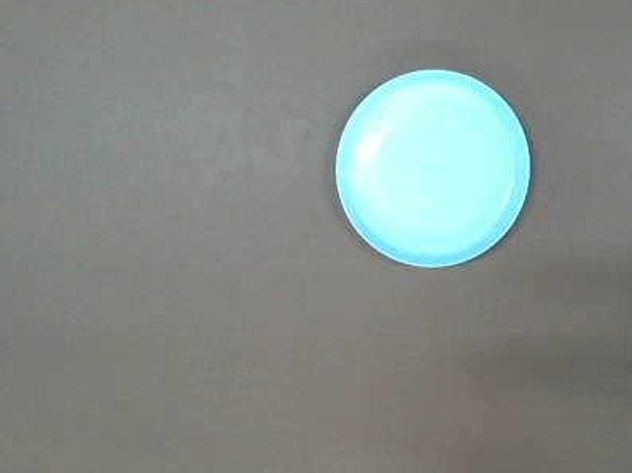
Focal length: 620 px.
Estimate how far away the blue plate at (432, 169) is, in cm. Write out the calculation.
Real size ≈ 18.5 cm
Opposite edges: (433, 70), (433, 266)
Apparent size = 266 - 70 = 196 px
Distance = focal length · real size / apparent size = 620 · 18.5 / 196 = 58.5 cm
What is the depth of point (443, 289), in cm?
62.8
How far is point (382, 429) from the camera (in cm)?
65.8
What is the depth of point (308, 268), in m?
0.630
